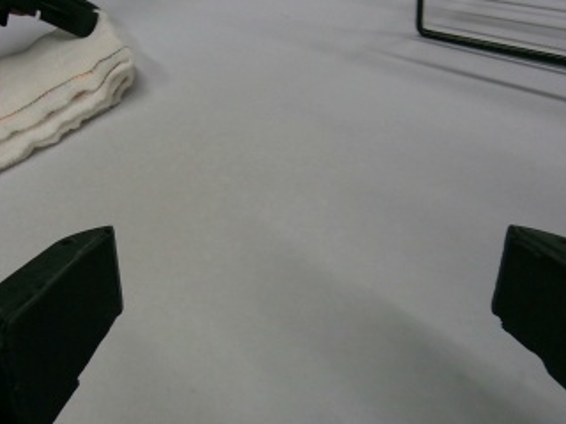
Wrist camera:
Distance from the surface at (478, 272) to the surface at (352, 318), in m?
Just about 0.049 metres.
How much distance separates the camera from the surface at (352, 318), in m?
The camera is 0.141 metres from the surface at (352, 318).
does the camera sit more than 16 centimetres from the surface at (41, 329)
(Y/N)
N
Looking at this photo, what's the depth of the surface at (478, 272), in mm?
142 millimetres from the camera.
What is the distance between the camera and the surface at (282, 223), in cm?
17.3 centimetres.
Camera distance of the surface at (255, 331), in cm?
Looks like 14.5 centimetres.
